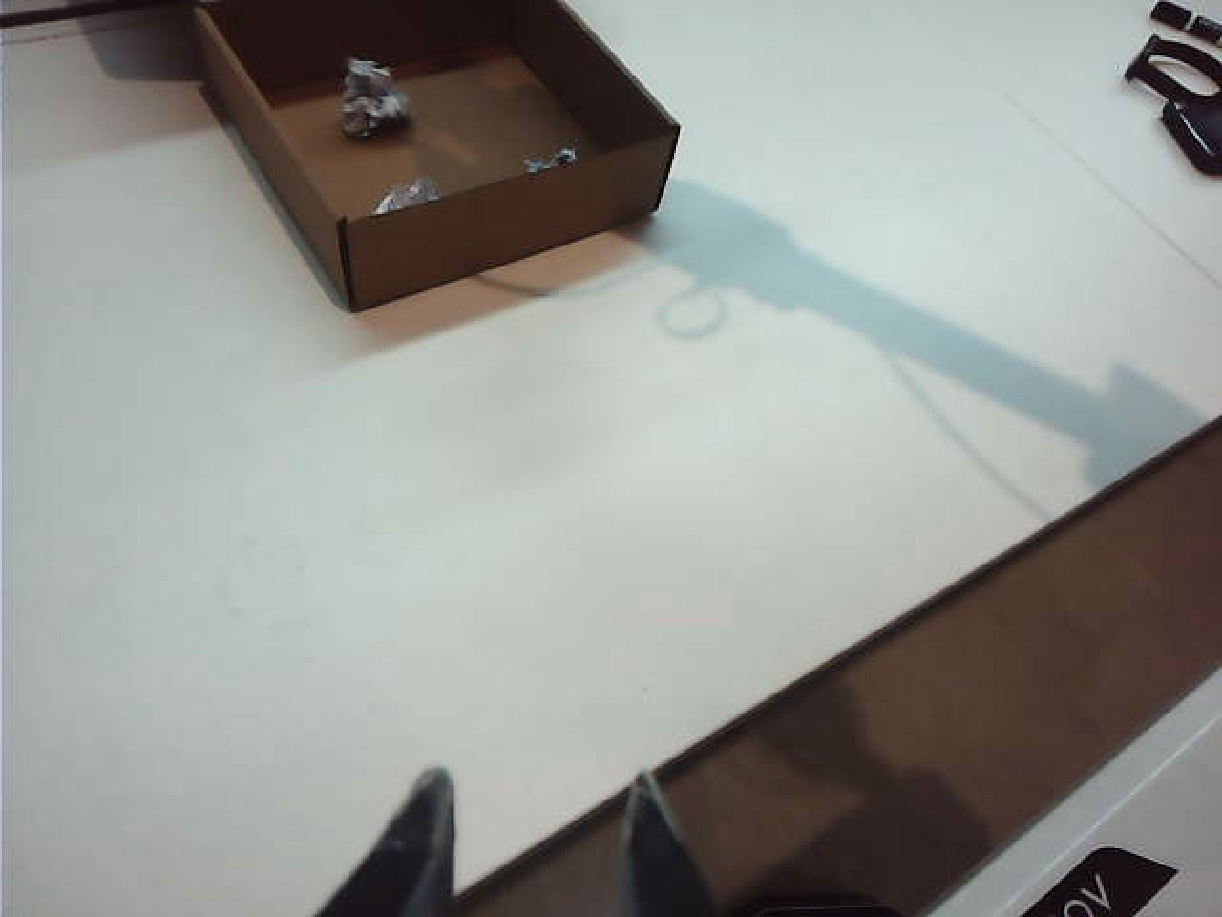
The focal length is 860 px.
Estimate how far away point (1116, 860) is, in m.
0.37
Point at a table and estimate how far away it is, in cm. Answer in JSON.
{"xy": [480, 497], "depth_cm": 42.0}
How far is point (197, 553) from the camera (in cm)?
38.0
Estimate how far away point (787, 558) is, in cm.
43.4
